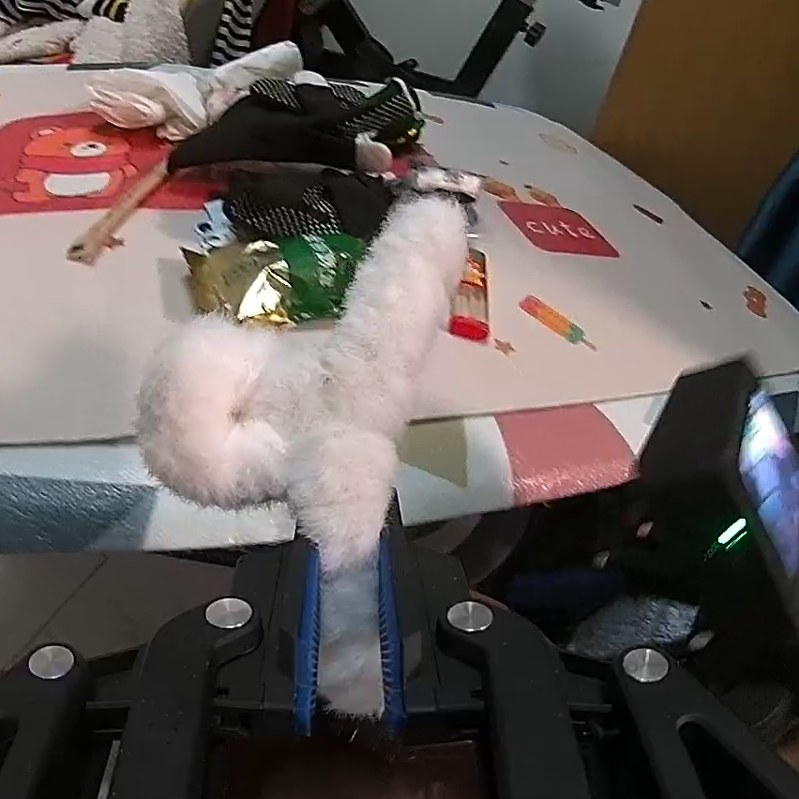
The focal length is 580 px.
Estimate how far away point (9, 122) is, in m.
0.410
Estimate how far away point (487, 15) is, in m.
1.217
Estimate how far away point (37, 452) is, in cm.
20.2
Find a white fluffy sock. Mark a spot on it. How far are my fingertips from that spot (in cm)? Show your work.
Where the fingertips would meet: at (343, 505), depth ≈ 13.1 cm
White fluffy sock: at (339, 377), depth ≈ 10.7 cm
Ahead = object depth - fingertip depth = 10.7 - 13.1 = -2.4 cm
Right of the fingertips ≈ -0.1 cm
Down from the fingertips ≈ -3.1 cm
Straight-line distance = sqrt(ahead^2 + right^2 + down^2) = sqrt((-2.4)^2 + (-0.1)^2 + (-3.1)^2) = 3.9 cm
